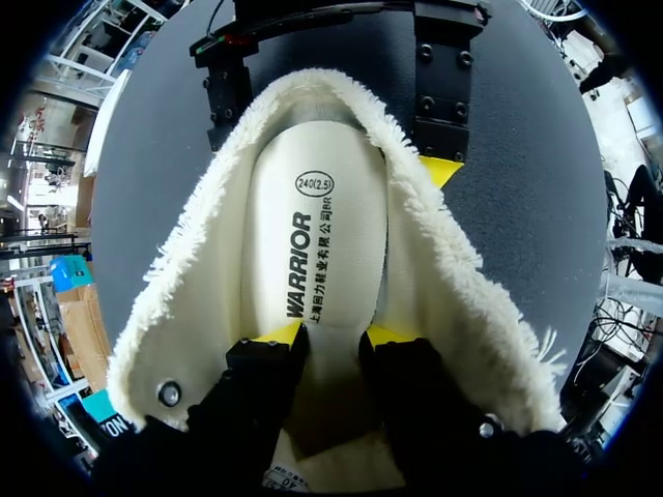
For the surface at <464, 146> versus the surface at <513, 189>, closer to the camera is the surface at <464, 146>.
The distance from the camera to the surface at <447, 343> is 0.062 metres.
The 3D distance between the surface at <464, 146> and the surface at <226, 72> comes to 0.107 metres.
